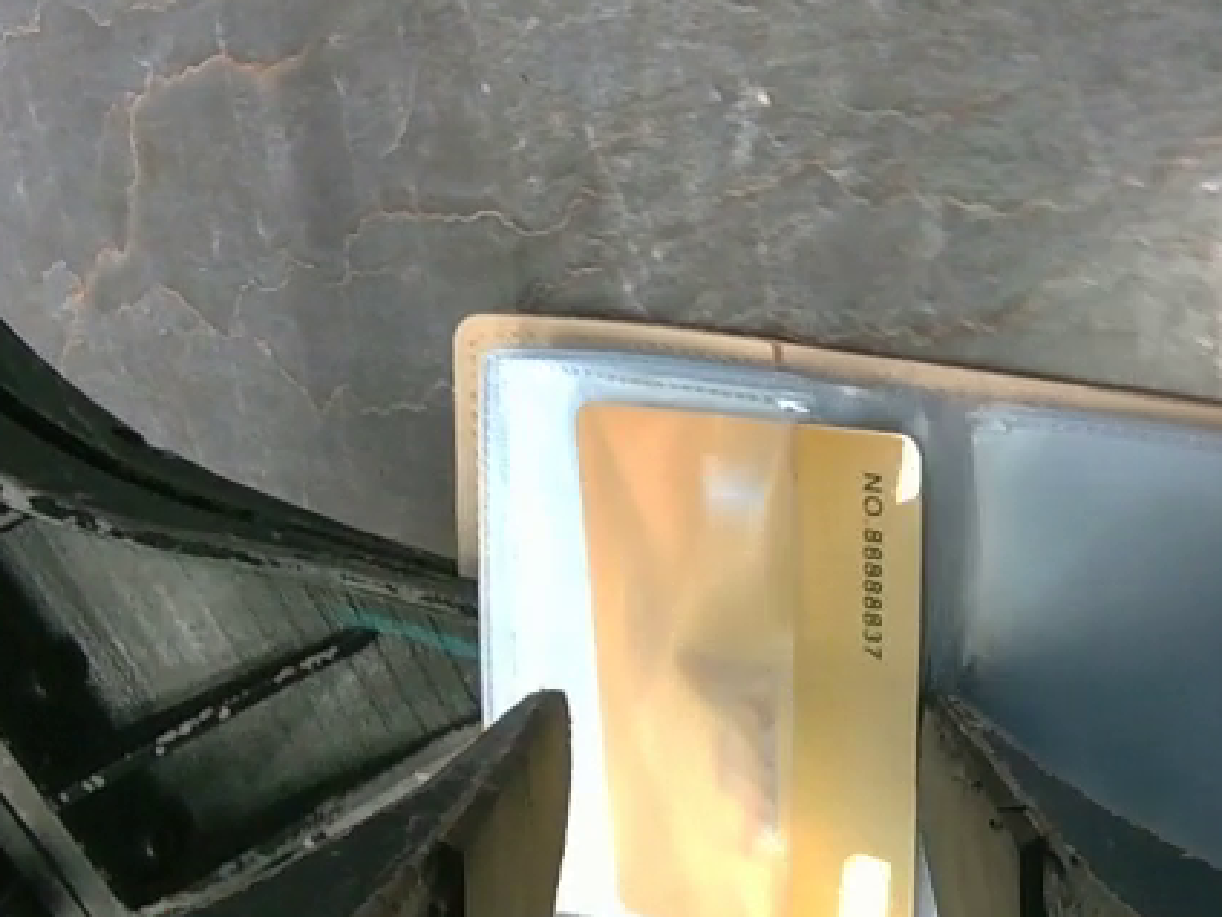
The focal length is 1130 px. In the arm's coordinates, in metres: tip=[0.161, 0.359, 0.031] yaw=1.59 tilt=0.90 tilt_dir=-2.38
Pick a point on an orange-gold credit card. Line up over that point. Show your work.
Orange-gold credit card: at (736, 658)
Going straight down, the gripper lands at: (791, 701)
Gap right in the picture ≈ -0.008 m
Gap up in the picture ≈ 0.004 m
Picture right, in the arm's axes = (cos(yaw), sin(yaw)) = (cos(1.59), sin(1.59)) = (-0.019, 1.000)
Picture up, in the arm's axes = (-sin(yaw), cos(yaw)) = (-1.000, -0.019)
Move = gap right * picture right + gap up * picture up = -0.008 * (-0.019, 1.000) + 0.004 * (-1.000, -0.019) = (-0.004, -0.008) m
Goal = tip + move = (0.161, 0.359) + (-0.004, -0.008) = (0.157, 0.351) m
Length of the move = sqrt((-0.004)^2 + (-0.008)^2) = 0.009 m
Lined up before moving (within 0.02 m)? 0.009 < 0.02, so yes
